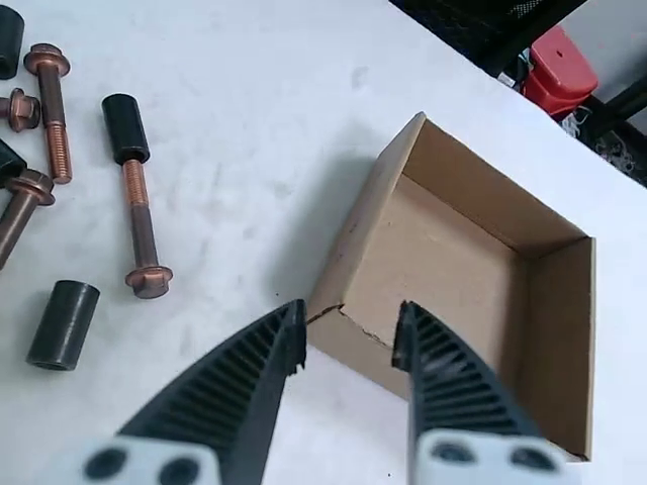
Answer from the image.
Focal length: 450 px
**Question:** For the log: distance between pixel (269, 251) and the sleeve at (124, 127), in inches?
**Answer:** Looks like 3.8 in.

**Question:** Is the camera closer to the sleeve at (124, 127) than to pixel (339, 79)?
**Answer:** yes

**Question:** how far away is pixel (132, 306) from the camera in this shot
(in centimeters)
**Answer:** 21.3 cm from the camera.

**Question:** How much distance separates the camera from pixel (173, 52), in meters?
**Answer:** Approximately 0.289 m.

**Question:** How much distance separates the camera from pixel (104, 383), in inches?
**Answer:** 7.7 in.

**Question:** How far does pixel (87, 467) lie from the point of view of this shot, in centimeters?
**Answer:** Somewhere near 7.0 cm.

